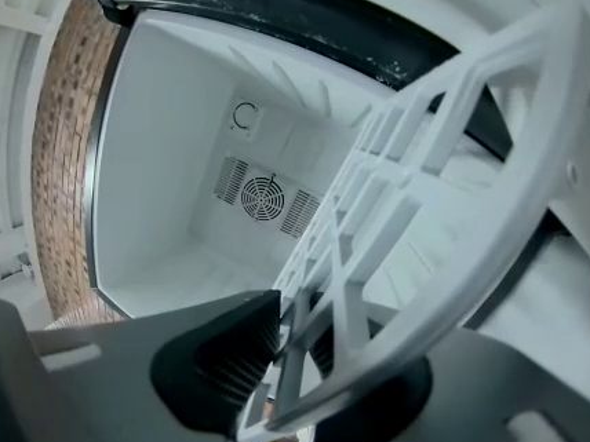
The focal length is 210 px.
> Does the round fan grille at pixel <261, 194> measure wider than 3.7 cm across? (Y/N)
Y
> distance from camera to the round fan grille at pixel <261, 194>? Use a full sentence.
The distance from the camera to the round fan grille at pixel <261, 194> is 0.378 m.
